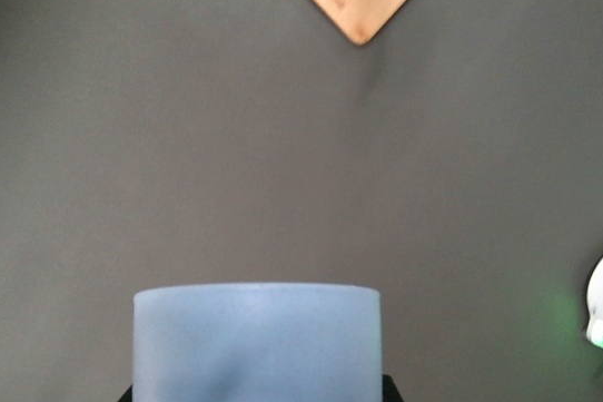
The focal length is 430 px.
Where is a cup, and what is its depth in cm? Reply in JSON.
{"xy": [257, 399], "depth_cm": 10.4}
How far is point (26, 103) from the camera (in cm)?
49.1
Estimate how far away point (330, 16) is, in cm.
45.0
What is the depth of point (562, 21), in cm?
45.2
